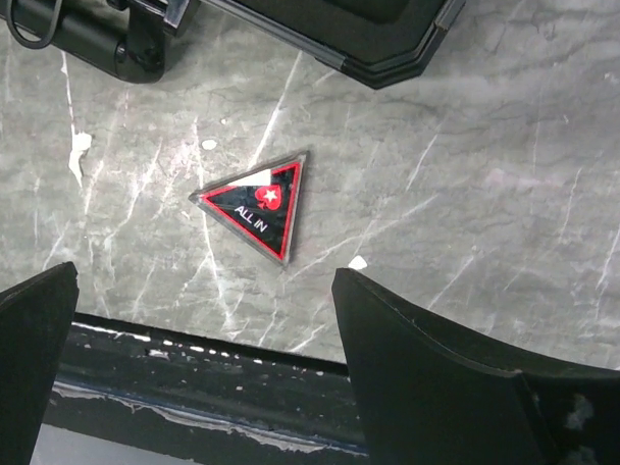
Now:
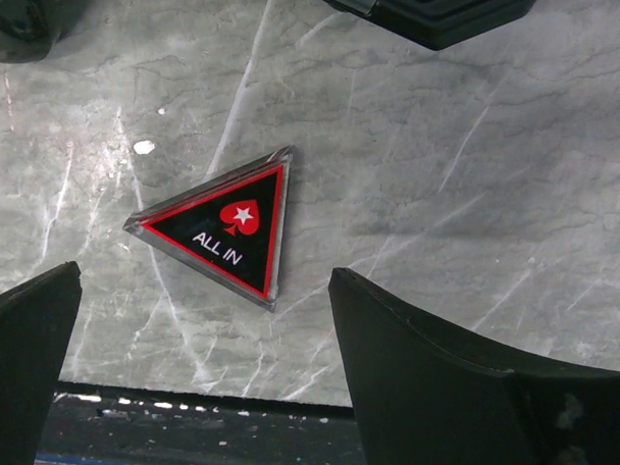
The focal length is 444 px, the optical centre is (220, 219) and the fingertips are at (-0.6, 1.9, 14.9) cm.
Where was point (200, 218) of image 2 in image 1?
[240, 195]
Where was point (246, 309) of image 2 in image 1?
[267, 270]
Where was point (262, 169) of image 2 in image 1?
[285, 164]
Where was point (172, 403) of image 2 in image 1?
[204, 347]
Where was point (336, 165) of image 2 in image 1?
[335, 166]
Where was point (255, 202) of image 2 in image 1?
[279, 186]
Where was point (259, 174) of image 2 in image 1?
[283, 167]
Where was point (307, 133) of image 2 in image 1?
[317, 142]
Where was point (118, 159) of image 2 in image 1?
[191, 151]
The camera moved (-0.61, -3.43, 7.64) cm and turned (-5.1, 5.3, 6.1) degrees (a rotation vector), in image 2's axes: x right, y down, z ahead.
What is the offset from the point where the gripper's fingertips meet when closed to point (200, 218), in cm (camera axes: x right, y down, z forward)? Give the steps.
Same point in image 1: (240, 195)
Lens distortion: small
Without the rotation = (240, 195) rotated by (5.1, -5.3, -6.1) degrees = (194, 155)
Shift in y = 155 - 218 = -63 px
Pixels from centre = 155 - 219 = -64 px
Depth = (focal length × move down - pixels from centre × move ahead) / shift = (444 × (-3.43) - (-64) × 7.64) / (-63) = (-1522.92 - (-488.96)) / (-63) = -1033.96 / (-63) = 16.4 cm
Right of the camera = (x - centre x) × depth / focal length = (200 - 220) × 16.4 / 444 = -0.7 cm
Down from the camera = (y - centre y) × depth / focal length = (218 - 219) × 16.4 / 444 = 0.0 cm
Offset = (right, down, depth) - fingertips = (-0.7, 0.0, 16.4) - (-0.6, 1.9, 14.9) = (-0.1, -1.9, 1.5) cm
Between the fingers? no
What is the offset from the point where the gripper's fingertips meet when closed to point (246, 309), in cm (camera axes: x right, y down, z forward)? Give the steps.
Same point in image 1: (267, 270)
Lens distortion: small
Without the rotation = (267, 270) rotated by (5.1, -5.3, -6.1) degrees = (229, 227)
Shift in y = 227 - 309 = -82 px
Pixels from centre = 227 - 219 = 8 px
Depth = (focal length × move down - pixels from centre × move ahead) / shift = (444 × (-3.43) - 8 × 7.64) / (-82) = (-1522.92 - 61.12) / (-82) = -1584.04 / (-82) = 19.3 cm
Right of the camera = (x - centre x) × depth / focal length = (246 - 220) × 19.3 / 444 = 1.1 cm
Down from the camera = (y - centre y) × depth / focal length = (309 - 219) × 19.3 / 444 = 3.9 cm
Offset = (right, down, depth) - fingertips = (1.1, 3.9, 19.3) - (-0.6, 1.9, 14.9) = (1.7, 2.0, 4.4) cm
Between the fingers? no
